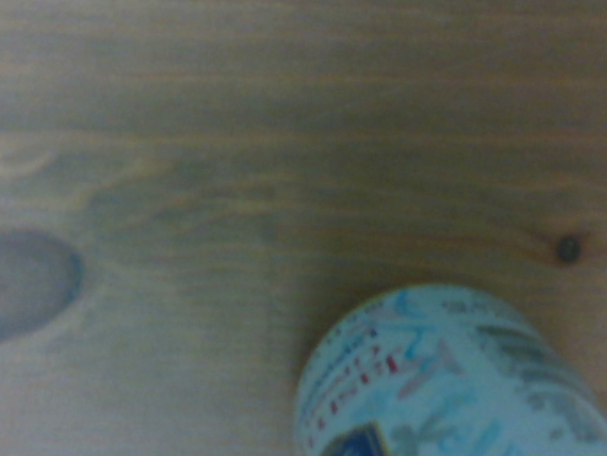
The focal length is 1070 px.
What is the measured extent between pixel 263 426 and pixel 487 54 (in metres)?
0.087

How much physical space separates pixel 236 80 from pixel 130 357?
59mm

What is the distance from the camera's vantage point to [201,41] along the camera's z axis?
0.205 meters

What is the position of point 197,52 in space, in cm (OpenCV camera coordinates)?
(-2.0, -3.3, 20.5)

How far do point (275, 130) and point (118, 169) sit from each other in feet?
0.103

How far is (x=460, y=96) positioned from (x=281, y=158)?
0.121 feet

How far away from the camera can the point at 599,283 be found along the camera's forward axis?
0.725 ft

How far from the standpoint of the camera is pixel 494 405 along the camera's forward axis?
149mm

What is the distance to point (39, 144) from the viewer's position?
8.07 inches

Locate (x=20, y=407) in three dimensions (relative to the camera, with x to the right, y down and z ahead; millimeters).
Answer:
(-57, 36, 214)

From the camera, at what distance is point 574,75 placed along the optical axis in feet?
0.697

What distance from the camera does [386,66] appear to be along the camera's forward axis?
0.208 meters

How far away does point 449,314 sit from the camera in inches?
7.46

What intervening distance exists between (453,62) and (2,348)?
104mm

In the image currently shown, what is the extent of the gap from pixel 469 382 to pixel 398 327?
1.28 inches

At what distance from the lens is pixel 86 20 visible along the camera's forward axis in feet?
0.663

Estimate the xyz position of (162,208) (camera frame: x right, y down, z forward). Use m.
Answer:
(-0.028, -0.004, 0.209)

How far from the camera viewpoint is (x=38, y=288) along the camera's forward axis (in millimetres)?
210
